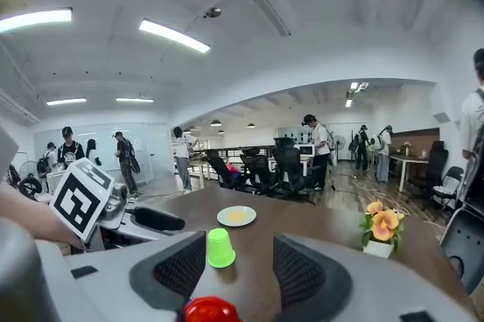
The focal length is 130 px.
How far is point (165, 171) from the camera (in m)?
5.144
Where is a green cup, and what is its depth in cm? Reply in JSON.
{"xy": [221, 255], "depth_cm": 28.1}
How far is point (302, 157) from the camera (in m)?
2.357
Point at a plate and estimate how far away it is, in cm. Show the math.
Pixel: (233, 216)
Endpoints: (217, 216), (256, 216)
Span in the image = 256 - 217 = 39 px
Actual span ~ 15.4 cm
Distance = focal length * actual span / span in the image = 130 * 15.4 / 39 = 51.3 cm
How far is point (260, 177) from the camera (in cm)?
217.0
